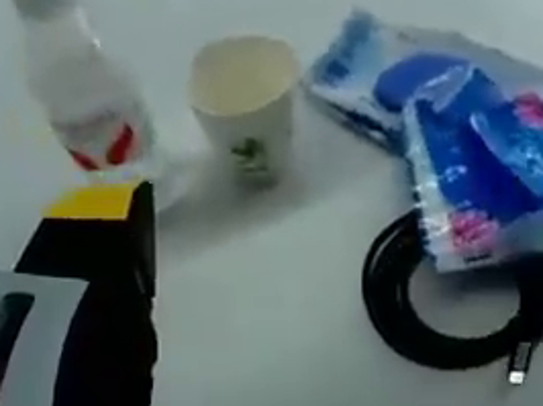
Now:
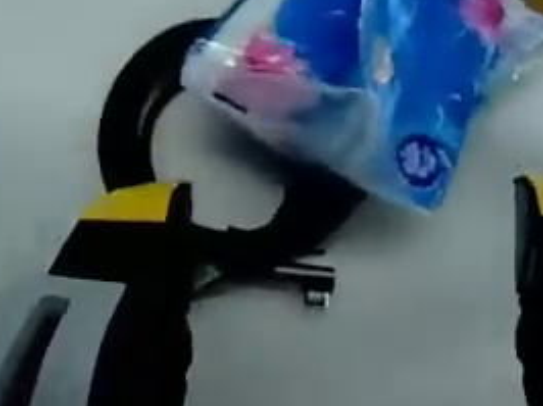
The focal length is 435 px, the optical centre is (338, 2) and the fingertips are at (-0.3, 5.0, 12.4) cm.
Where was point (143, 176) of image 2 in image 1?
[437, 340]
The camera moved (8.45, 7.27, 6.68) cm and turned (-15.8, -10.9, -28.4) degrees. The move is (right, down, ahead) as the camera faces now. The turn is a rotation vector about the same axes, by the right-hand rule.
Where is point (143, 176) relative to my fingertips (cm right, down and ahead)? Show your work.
In image 1: (437, 340)
Lens distortion: noticeable, but triangulation still works here
With the camera's turn undone = (437, 340) rotated by (15.8, 10.9, 28.4) degrees = (375, 210)
Parallax in x = 375 - 143 = 232 px
Pixels from centre = 375 - 338 = 37 px
Depth = (focal length × move right - pixels from centre × move ahead) / parallax = (435 × 8.45 - 37 × 6.68) / 232 = (3675.75 - 247.16) / 232 = 3428.59 / 232 = 14.8 cm
Right of the camera ≈ -7.6 cm
Down from the camera ≈ 6.8 cm
From the fingertips = (right, down, depth) - fingertips = (-7.6, 6.8, 14.8) - (-0.3, 5.0, 12.4) = (-7.3, 1.8, 2.4) cm
Between the fingers? no
